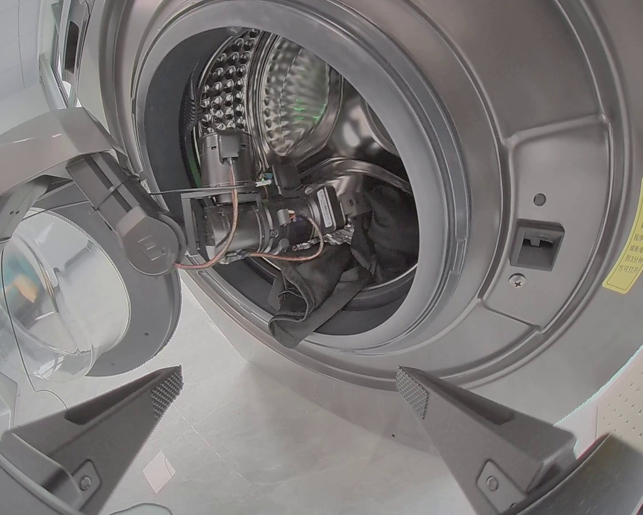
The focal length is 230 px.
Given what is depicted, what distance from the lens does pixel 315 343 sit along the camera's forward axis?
263 mm

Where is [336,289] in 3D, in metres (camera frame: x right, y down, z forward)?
(0.018, 0.038, 0.277)

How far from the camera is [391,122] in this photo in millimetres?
84

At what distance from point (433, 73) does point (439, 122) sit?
0.061 ft

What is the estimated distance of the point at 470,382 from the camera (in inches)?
6.25

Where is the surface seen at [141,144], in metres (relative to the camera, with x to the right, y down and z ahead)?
(-0.187, -0.122, 0.184)

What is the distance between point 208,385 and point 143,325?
13.77 inches

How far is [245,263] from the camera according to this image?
1.102 feet

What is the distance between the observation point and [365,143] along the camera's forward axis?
0.368m

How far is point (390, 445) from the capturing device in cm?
37.4

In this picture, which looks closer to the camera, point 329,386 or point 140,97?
point 140,97

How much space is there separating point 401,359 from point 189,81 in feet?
1.084

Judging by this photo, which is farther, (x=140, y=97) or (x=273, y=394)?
(x=273, y=394)

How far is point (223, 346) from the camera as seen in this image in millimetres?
664

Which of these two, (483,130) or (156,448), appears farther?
(156,448)

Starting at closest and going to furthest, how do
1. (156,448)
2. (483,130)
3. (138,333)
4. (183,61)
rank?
(483,130) → (183,61) → (138,333) → (156,448)

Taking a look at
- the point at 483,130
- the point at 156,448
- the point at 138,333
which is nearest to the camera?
the point at 483,130

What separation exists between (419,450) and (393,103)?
534mm

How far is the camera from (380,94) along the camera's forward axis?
0.258 feet

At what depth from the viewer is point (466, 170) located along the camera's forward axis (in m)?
0.085

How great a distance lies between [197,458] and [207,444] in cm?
4.4

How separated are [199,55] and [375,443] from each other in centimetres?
62.3

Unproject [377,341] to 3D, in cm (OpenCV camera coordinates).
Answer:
(4.9, 7.2, 19.5)
